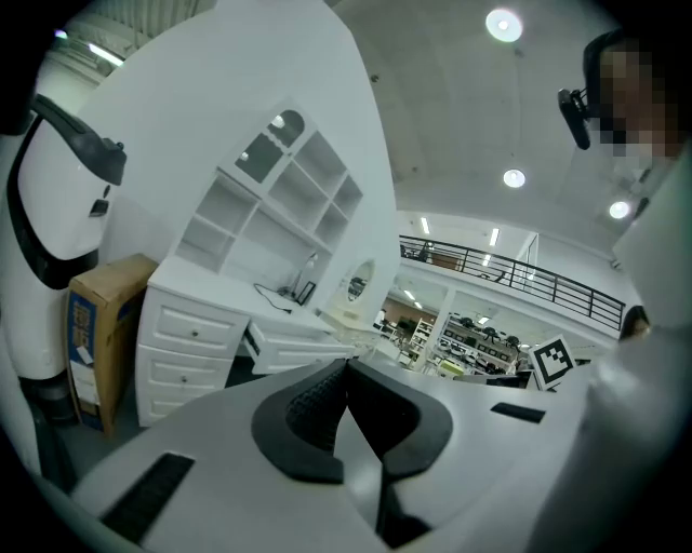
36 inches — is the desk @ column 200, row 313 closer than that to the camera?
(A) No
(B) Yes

(B)

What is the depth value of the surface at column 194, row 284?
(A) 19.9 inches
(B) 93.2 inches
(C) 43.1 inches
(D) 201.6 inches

(A)

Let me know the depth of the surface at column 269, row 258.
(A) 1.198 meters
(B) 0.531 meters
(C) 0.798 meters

(A)

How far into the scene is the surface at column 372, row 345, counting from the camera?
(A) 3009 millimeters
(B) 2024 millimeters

(B)

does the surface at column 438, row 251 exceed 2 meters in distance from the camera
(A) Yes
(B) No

(A)

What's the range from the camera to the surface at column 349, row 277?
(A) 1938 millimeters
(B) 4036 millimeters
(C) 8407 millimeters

(A)

